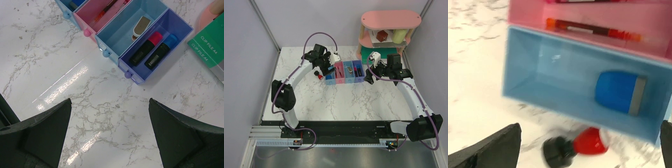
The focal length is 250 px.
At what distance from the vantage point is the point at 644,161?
0.294 m

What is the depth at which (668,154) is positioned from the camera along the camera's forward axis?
124 mm

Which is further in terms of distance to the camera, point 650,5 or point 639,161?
point 639,161

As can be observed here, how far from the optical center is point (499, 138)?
4.71 inches

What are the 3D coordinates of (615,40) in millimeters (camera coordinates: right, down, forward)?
(61, -48, 272)

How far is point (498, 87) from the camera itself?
35.8 centimetres

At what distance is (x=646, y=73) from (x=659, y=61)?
0.074 meters

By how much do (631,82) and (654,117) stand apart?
0.157ft

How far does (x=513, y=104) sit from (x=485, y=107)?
48 mm

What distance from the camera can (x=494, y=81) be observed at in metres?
0.359

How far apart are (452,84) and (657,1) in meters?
0.303

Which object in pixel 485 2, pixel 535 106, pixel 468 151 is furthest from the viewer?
pixel 485 2

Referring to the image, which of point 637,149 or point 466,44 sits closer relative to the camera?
point 637,149

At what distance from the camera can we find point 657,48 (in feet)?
0.859

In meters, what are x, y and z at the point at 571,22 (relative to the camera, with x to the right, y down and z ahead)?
(0.014, -0.071, 0.294)

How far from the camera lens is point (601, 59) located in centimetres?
29.2

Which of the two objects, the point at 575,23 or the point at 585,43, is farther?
the point at 575,23

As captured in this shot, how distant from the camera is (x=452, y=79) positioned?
38.6cm

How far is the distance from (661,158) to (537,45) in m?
0.203

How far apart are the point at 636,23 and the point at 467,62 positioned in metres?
0.238

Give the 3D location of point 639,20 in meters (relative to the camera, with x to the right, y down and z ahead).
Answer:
(0.087, -0.069, 0.267)

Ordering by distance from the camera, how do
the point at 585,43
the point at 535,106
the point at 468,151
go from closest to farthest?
the point at 468,151, the point at 585,43, the point at 535,106

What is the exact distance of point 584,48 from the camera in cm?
29.8
